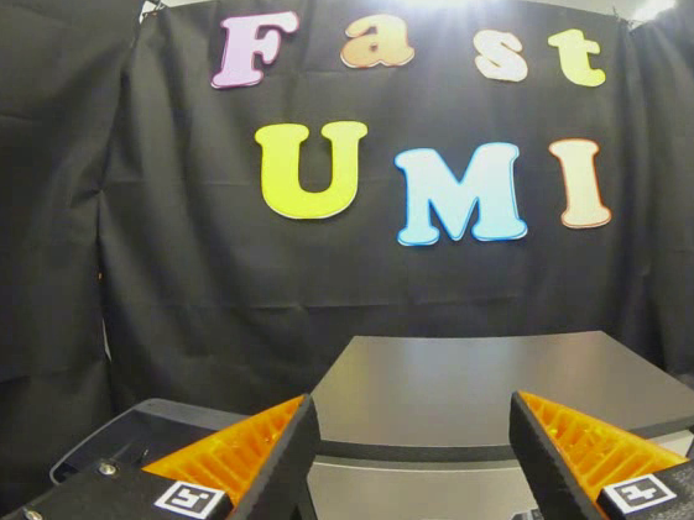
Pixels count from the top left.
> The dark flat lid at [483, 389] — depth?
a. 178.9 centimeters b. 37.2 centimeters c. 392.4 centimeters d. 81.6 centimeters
b.
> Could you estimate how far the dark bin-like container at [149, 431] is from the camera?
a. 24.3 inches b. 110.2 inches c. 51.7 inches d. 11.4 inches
a.
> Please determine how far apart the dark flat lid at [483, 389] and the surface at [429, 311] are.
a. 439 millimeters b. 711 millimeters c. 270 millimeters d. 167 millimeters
b.
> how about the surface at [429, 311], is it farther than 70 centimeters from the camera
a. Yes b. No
a.
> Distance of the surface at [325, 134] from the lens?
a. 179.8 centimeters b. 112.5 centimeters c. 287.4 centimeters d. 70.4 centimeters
b.
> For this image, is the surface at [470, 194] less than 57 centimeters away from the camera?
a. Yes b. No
b.
